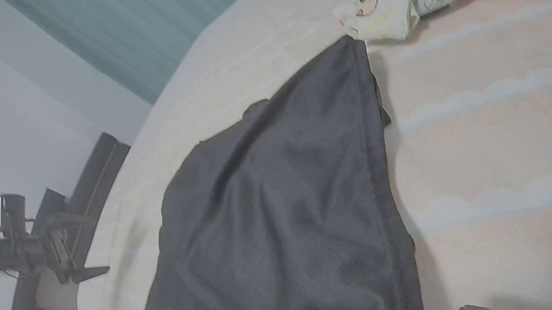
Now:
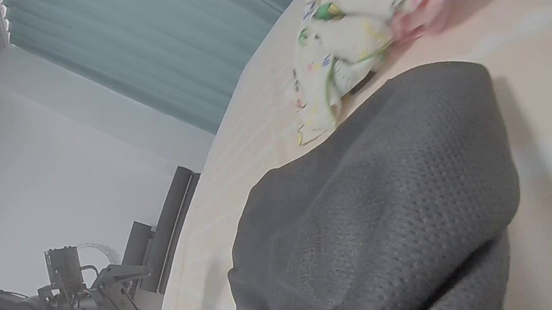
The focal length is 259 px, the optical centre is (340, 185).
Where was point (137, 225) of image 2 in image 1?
[50, 193]
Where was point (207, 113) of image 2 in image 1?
[146, 78]
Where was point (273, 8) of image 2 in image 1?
out of view
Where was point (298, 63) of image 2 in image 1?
out of view
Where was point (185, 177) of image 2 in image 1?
[108, 145]
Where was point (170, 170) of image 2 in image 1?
[93, 136]
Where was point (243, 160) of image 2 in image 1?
[230, 96]
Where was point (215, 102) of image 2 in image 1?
[157, 67]
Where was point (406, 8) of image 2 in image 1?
out of view
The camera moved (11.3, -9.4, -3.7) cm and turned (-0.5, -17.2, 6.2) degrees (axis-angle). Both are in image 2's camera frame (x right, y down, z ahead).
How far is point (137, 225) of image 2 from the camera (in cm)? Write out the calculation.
Same point in image 1: (50, 193)
Lens distortion: too large to triangulate
Depth ≈ 198.9 cm
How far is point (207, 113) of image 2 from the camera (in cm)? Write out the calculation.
Same point in image 1: (146, 78)
Lens distortion: too large to triangulate
Depth ≈ 231.1 cm
